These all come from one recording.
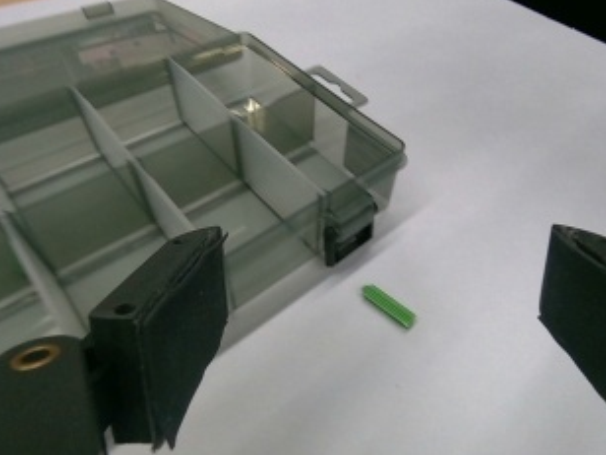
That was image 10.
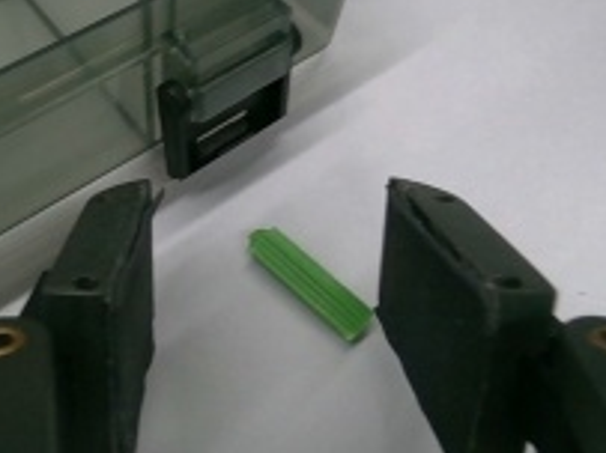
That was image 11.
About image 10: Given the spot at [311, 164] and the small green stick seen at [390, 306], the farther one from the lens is the spot at [311, 164].
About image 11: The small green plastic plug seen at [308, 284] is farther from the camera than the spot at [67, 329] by 0.05 m.
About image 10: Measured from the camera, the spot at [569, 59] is 0.32 m away.
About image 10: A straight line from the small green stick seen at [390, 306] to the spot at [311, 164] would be 0.10 m long.
